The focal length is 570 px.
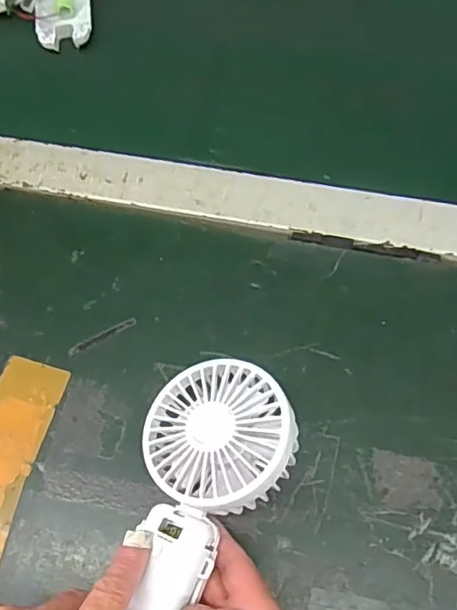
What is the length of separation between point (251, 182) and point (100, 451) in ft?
0.724

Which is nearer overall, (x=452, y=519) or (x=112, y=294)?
(x=452, y=519)

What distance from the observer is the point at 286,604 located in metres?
0.324

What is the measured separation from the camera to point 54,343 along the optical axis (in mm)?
388

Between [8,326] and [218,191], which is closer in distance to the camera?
[8,326]

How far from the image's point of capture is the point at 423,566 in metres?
0.337

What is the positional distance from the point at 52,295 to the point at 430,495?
286 millimetres

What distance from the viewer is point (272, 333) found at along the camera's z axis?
0.399 metres

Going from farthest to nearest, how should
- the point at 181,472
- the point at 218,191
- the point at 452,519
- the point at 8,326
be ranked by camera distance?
the point at 218,191, the point at 8,326, the point at 452,519, the point at 181,472

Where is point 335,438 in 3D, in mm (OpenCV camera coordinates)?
(70, 88, 370)

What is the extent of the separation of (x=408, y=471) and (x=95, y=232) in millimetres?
273

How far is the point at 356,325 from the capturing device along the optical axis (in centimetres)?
40.5

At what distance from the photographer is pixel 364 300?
41.2 centimetres

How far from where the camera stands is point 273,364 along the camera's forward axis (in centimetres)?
38.8

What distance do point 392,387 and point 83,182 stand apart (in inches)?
10.53

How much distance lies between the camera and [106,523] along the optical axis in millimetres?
341

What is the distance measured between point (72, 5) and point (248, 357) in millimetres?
330

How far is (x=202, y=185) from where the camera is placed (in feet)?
1.419

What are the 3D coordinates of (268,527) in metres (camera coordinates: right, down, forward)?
(0.025, 0.140, 0.344)

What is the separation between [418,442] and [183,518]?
0.544ft

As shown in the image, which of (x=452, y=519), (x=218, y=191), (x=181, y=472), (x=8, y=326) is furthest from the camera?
(x=218, y=191)

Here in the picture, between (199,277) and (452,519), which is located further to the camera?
(199,277)

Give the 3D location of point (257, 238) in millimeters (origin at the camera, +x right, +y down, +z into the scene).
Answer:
(20, -46, 427)
